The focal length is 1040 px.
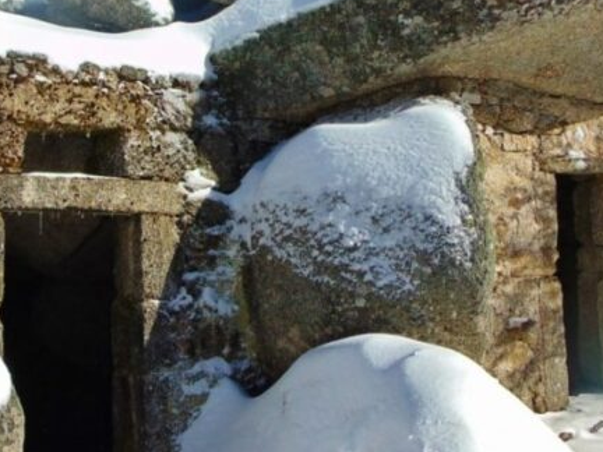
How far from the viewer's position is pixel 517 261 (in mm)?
5362

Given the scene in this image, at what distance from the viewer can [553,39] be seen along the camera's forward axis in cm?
495

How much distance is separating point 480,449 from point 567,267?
3718mm

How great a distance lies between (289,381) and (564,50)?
2177mm

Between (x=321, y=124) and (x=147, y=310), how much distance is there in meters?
1.19

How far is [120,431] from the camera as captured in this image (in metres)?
4.92

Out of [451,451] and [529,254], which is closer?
[451,451]

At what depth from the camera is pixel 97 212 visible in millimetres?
4651

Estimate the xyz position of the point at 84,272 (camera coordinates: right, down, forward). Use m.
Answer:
(-1.46, 0.32, 6.97)

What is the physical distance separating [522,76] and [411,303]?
1521 mm

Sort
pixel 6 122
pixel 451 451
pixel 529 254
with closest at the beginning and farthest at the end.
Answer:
pixel 451 451 < pixel 6 122 < pixel 529 254

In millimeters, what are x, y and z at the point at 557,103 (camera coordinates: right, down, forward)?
(1356, -653, 5656)

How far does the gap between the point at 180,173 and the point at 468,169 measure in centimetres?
135

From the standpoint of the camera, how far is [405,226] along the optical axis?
4473 mm

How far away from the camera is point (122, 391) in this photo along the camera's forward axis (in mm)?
4915

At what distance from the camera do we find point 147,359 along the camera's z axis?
4726 mm

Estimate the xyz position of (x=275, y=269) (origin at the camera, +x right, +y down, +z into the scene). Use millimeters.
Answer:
(-118, 195, 4697)

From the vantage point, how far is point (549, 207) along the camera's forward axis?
5.59m

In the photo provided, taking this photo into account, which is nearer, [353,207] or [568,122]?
[353,207]

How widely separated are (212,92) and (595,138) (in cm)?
219

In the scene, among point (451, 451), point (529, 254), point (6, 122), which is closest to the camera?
point (451, 451)

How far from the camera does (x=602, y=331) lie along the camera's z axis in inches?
235

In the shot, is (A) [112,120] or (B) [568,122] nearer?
(A) [112,120]
